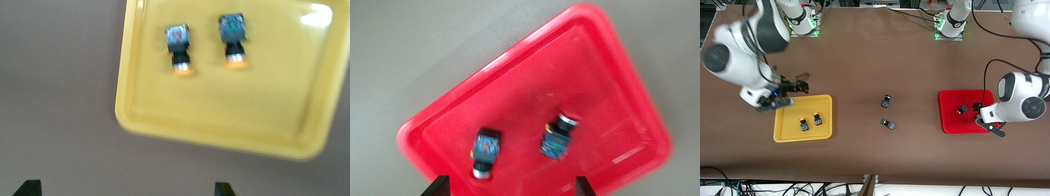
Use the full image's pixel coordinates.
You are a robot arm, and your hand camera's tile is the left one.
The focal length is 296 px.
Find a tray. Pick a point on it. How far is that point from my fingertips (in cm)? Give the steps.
Where the fingertips would meet: pixel (131, 189), depth: about 16.4 cm
Tray: pixel (134, 118), depth: about 49.1 cm
Forward = object depth - fingertip depth = 49.1 - 16.4 = 32.7 cm
Right of the fingertips: about -1.6 cm
Down from the fingertips: about 0.2 cm
Total distance = sqrt(forward^2 + right^2 + down^2) = sqrt(32.7^2 + (-1.6)^2 + 0.2^2) = 32.7 cm
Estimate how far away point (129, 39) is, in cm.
45.7
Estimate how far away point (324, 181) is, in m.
0.489
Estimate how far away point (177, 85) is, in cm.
48.7
